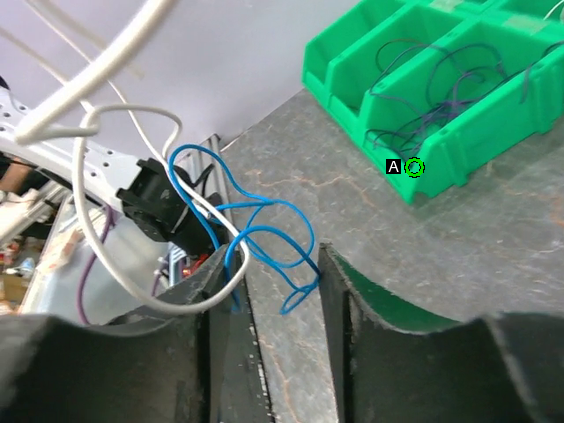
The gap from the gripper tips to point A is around 8.6 in.
